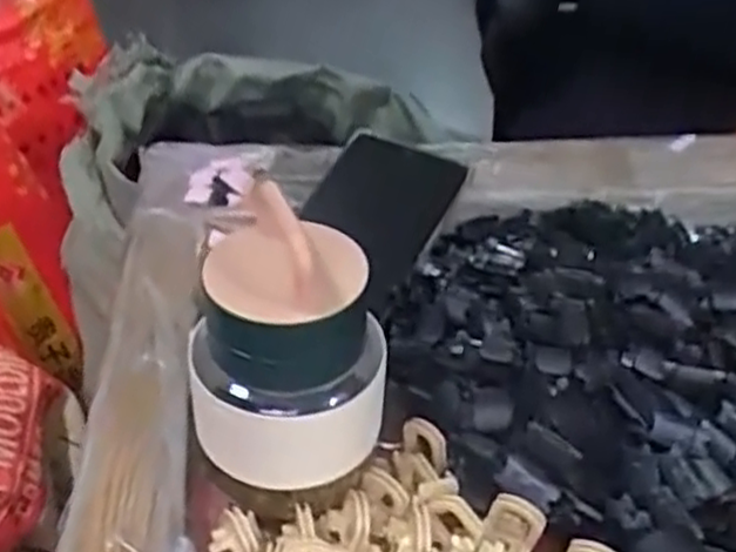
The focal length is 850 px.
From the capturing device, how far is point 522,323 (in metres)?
0.404

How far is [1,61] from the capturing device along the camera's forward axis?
3.188 feet

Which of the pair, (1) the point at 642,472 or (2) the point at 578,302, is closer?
(1) the point at 642,472

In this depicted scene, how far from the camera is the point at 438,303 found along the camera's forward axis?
0.434 meters

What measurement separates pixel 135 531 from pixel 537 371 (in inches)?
7.29

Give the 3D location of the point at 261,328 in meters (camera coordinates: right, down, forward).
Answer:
(-0.037, 0.018, 0.292)

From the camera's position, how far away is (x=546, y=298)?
412mm

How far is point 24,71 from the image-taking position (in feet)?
3.219

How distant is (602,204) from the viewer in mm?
486

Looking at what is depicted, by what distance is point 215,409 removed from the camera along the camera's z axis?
317 millimetres

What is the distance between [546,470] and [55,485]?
2.286ft

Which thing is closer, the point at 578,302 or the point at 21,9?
the point at 578,302

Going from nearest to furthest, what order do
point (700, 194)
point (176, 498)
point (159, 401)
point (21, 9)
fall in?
point (176, 498) → point (159, 401) → point (700, 194) → point (21, 9)

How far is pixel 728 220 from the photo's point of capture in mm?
502

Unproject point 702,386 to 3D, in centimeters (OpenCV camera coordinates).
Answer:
(14.2, 4.7, 37.6)

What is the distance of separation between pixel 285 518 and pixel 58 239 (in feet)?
2.298

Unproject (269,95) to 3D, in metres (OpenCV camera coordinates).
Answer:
(-0.116, -0.211, 1.001)

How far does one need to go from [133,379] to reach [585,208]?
26.2 cm

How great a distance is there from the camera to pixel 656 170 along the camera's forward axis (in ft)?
1.644

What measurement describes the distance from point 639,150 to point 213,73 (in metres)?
0.610

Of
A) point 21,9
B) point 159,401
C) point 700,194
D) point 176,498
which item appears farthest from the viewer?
point 21,9

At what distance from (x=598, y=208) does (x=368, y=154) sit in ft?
0.443

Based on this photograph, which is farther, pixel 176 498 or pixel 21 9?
pixel 21 9
